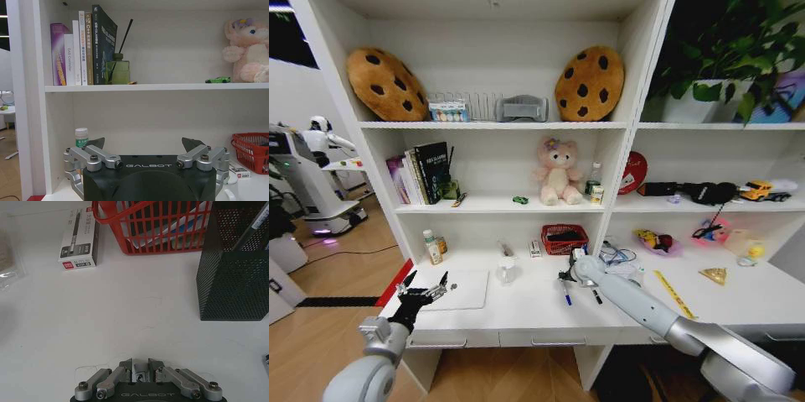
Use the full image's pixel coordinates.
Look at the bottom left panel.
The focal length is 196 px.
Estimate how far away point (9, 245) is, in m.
0.370
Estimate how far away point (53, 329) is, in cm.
27.0
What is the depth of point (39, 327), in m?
0.274
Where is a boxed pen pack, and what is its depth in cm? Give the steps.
Position in the image: (79, 240)
Opposite edges: (63, 235), (97, 236)
Size in pixels = √((97 − 63)² + (236 − 235)²) = 34 px
True size ≈ 5.9 cm
Distance from the camera = focal length × true size ÷ size in pixels = 196 × 5.9 ÷ 34 = 34.0 cm
